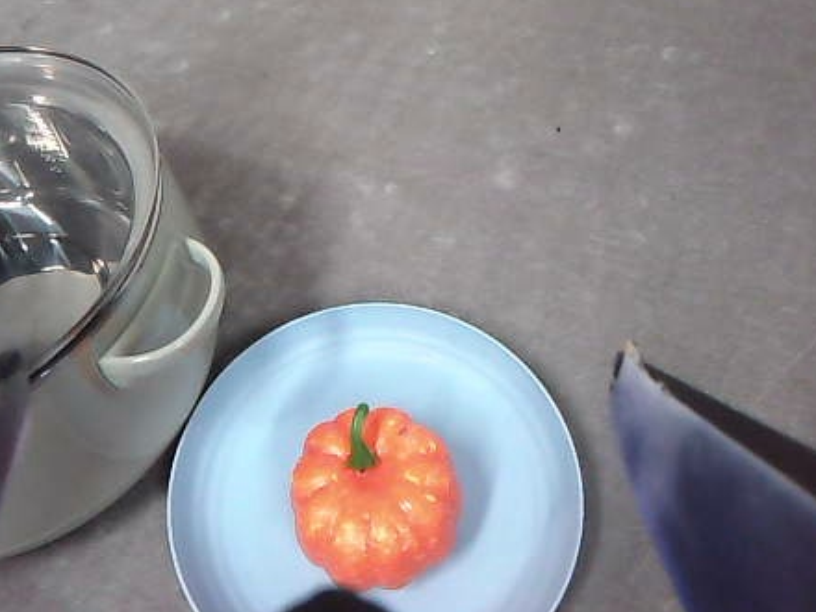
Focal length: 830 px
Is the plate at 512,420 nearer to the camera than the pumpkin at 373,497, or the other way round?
pumpkin
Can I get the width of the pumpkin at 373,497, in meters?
0.075
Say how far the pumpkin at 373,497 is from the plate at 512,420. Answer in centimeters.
10.2
